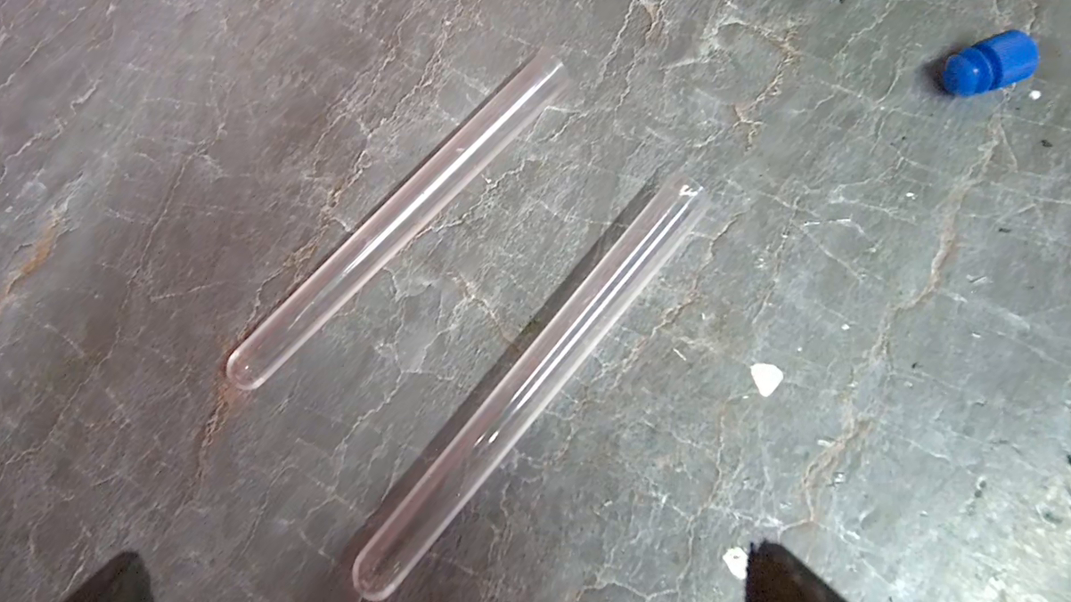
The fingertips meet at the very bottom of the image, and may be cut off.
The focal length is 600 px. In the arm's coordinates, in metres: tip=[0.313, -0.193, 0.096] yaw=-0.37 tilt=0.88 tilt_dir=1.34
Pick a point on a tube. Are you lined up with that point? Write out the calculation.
Tube: pixel (564, 344)
Spot straight below the gripper: (502, 547)
Gap right in the picture: about 0.022 m
Gap up in the picture: about 0.055 m
Picture right, in the arm's axes = (cos(yaw), sin(yaw)) = (cos(-0.37), sin(-0.37)) = (0.932, -0.362)
Picture up, in the arm's axes = (-sin(yaw), cos(yaw)) = (0.362, 0.932)
Move = gap right * picture right + gap up * picture up = 0.022 * (0.932, -0.362) + 0.055 * (0.362, 0.932) = (0.040, 0.043) m
New position = tip + move = (0.313, -0.193) + (0.040, 0.043) = (0.353, -0.150) m
Length of the move = sqrt(0.040^2 + 0.043^2) = 0.059 m
Lined up (within 0.02 m)? 0.059 >= 0.02, so no
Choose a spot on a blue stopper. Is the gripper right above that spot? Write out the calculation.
Blue stopper: pixel (998, 61)
Spot straight below the gripper: (502, 547)
Gap right in the picture: about 0.160 m
Gap up in the picture: about 0.129 m
Picture right, in the arm's axes = (cos(yaw), sin(yaw)) = (cos(-0.37), sin(-0.37)) = (0.932, -0.362)
Picture up, in the arm's axes = (-sin(yaw), cos(yaw)) = (0.362, 0.932)
Move = gap right * picture right + gap up * picture up = 0.160 * (0.932, -0.362) + 0.129 * (0.362, 0.932) = (0.196, 0.062) m
New position = tip + move = (0.313, -0.193) + (0.196, 0.062) = (0.509, -0.131) m
Length of the move = sqrt(0.196^2 + 0.062^2) = 0.206 m
Lined up (within 0.02 m)? 0.206 >= 0.02, so no
